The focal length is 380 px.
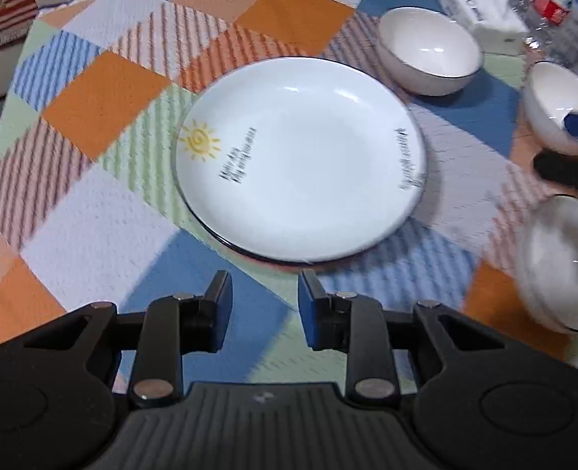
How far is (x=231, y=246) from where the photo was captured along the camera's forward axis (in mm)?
271

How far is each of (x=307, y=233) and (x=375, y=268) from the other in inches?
2.56

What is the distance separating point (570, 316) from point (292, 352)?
10.25 inches

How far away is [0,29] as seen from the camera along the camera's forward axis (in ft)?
3.140

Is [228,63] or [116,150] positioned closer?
[116,150]

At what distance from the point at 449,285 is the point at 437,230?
0.051 meters

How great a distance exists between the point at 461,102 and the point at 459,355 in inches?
15.50

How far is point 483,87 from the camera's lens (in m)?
0.396

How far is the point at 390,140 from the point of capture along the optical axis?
0.318 m

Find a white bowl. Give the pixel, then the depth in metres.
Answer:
(428, 50), 0.386 metres

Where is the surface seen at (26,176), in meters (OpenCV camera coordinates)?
(-0.280, -0.055, 0.332)

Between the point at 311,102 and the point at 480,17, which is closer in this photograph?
the point at 311,102

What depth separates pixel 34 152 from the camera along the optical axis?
34.4 cm

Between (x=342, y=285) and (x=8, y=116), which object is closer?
(x=342, y=285)

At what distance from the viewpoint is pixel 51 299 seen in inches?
11.29

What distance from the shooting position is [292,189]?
31.6cm

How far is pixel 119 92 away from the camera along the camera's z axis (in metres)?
0.378

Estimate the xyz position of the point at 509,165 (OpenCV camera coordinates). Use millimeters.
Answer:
(239, -68, 355)

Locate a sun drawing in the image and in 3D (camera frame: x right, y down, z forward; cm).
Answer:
[199,141], at (-7.6, -7.9, 31.1)
